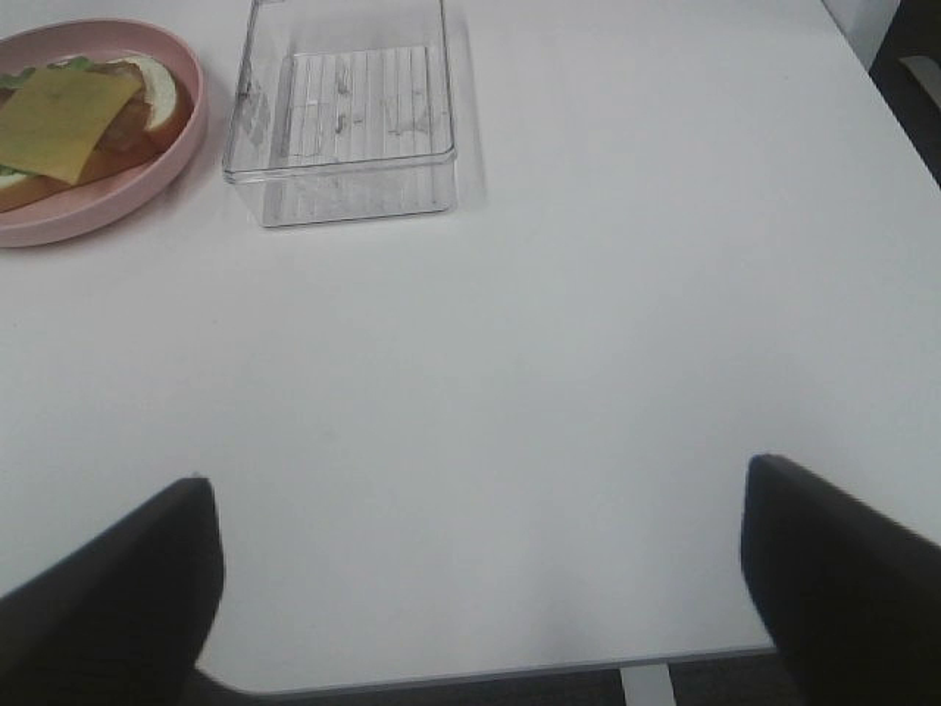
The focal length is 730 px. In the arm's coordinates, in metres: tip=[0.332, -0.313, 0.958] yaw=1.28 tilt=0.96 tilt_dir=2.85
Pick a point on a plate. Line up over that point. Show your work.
Plate: at (90, 206)
Where the gripper would land: below the picture
Offset right in the picture ≈ -0.215 m
Offset up in the picture ≈ 0.261 m
Picture right, in the arm's axes = (cos(yaw), sin(yaw)) = (cos(1.28), sin(1.28)) = (0.287, 0.958)
Picture up, in the arm's axes = (-sin(yaw), cos(yaw)) = (-0.958, 0.287)
Move = offset right × picture right + offset up × picture up = -0.215 × (0.287, 0.958) + 0.261 × (-0.958, 0.287) = (-0.312, -0.131) m
Target = tip + move = (0.332, -0.313) + (-0.312, -0.131) = (0.020, -0.444) m
Distance to move = √((-0.312)² + (-0.131)²) = 0.338 m
Lined up before the move (within 0.02 m)? 0.338 ≥ 0.02, so no
